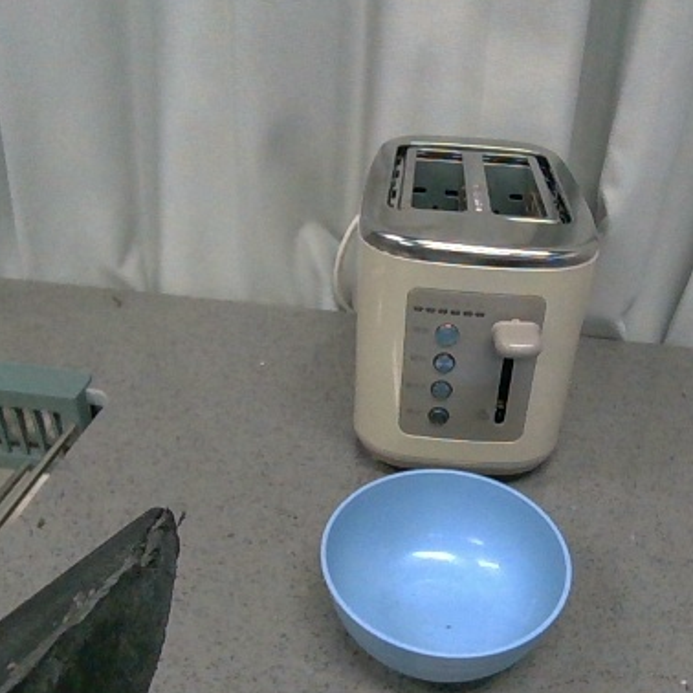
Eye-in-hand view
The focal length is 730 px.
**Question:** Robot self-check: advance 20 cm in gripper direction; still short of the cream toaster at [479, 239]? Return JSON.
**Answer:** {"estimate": true}

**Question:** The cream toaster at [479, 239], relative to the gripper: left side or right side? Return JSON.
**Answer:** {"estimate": "right"}

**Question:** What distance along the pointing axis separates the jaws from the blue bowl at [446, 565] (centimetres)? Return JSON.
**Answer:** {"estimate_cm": 26.2}

